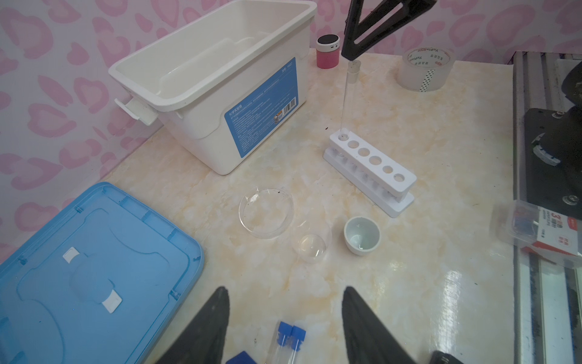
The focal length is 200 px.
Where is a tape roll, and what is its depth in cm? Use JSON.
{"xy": [425, 69], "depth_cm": 41.1}
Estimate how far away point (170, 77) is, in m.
0.423
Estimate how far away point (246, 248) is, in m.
0.310
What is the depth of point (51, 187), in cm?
42.0
